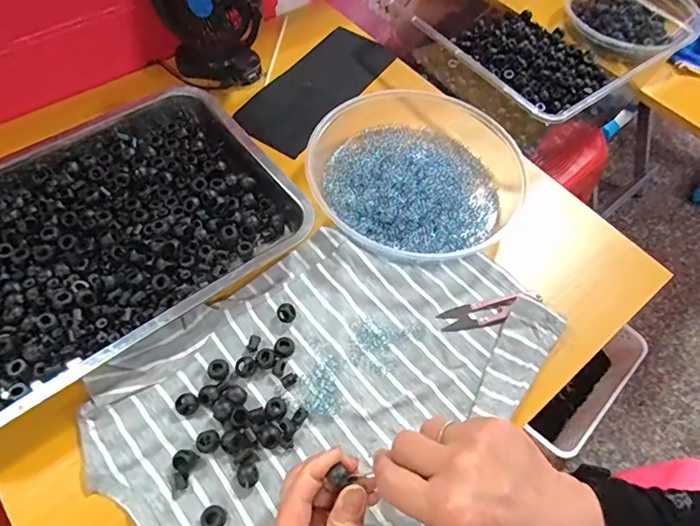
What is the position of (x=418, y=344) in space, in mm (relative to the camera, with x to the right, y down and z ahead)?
(62, 74, 436)

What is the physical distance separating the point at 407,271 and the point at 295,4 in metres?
0.468

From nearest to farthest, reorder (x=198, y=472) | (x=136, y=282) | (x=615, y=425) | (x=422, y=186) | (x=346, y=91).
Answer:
(x=198, y=472)
(x=136, y=282)
(x=422, y=186)
(x=346, y=91)
(x=615, y=425)

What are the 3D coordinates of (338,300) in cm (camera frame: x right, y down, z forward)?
(-1.1, 3.5, 45.2)

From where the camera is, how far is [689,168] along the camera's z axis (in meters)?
1.373

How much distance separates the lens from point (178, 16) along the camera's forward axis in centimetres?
55.5

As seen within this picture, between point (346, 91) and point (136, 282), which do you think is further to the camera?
point (346, 91)

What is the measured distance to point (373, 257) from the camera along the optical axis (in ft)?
1.552

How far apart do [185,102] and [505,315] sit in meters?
0.425

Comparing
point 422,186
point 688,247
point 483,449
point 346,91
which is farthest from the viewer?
point 688,247

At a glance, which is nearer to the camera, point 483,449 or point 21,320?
point 483,449

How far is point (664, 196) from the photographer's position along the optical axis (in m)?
1.270

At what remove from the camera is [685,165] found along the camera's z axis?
54.06 inches

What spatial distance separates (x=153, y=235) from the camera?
0.451 meters

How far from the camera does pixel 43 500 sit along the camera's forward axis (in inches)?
13.94

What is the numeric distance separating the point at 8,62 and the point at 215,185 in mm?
299

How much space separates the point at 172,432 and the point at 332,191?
275 mm

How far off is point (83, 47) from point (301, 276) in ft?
1.314

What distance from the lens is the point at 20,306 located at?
414 millimetres

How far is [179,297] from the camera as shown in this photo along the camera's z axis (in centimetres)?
43.5

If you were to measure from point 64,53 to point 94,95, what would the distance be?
0.173ft

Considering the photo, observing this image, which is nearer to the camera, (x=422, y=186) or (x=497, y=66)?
(x=422, y=186)

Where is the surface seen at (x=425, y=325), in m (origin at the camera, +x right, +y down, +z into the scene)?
(0.071, 0.058, 0.446)
